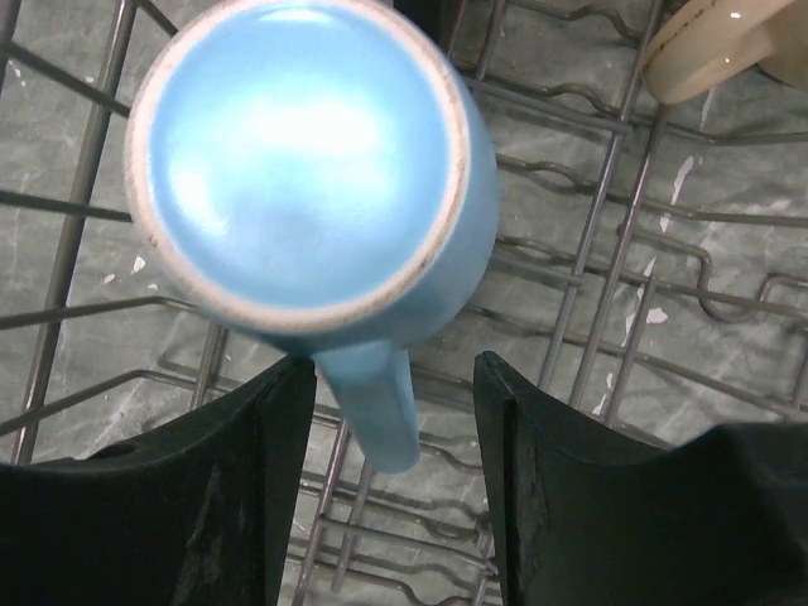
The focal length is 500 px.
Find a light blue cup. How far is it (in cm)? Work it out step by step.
Position in the image: (312, 183)
Opposite edges: (172, 40), (460, 307)
Apparent size = √((460 − 172)² + (307 − 40)²) = 393 px
Actual size ≈ 6.8 cm
Depth = focal length × actual size / apparent size = 500 × 6.8 / 393 = 8.7 cm
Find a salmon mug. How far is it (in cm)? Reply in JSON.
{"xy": [713, 38], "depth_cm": 13.0}
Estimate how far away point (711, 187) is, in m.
0.19
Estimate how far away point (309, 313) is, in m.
0.08
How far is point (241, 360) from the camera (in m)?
0.20
